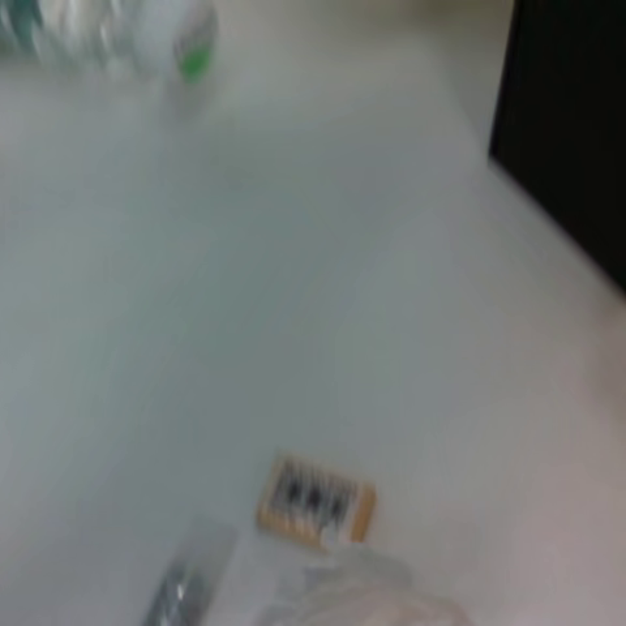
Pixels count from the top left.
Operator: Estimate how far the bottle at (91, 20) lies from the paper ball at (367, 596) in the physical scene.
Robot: 230 millimeters
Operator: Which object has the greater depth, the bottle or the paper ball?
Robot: The bottle
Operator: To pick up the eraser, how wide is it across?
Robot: 33 millimeters
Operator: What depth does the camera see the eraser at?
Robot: 242 millimeters
